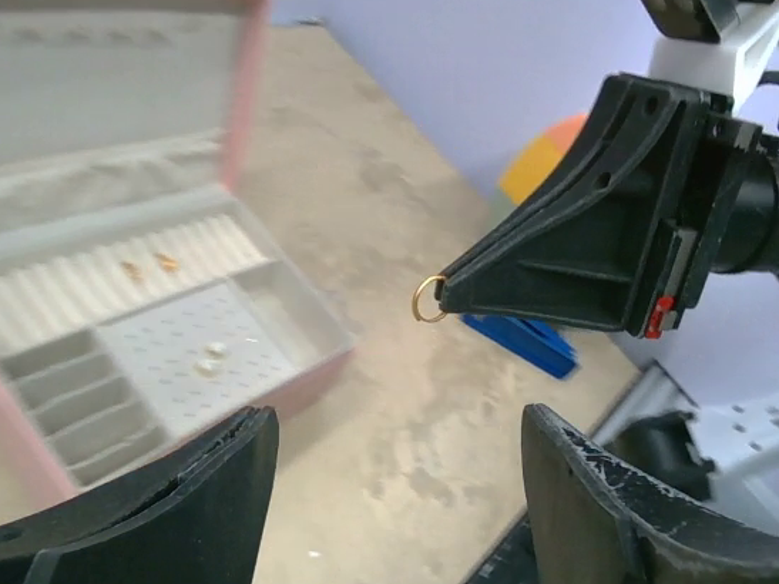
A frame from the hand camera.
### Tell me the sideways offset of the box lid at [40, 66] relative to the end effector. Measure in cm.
21.5 cm left.

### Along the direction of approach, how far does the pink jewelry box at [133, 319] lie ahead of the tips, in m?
0.197 m.

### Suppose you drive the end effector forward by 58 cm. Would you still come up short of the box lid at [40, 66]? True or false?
False.

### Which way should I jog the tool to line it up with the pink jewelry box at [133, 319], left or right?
Left.

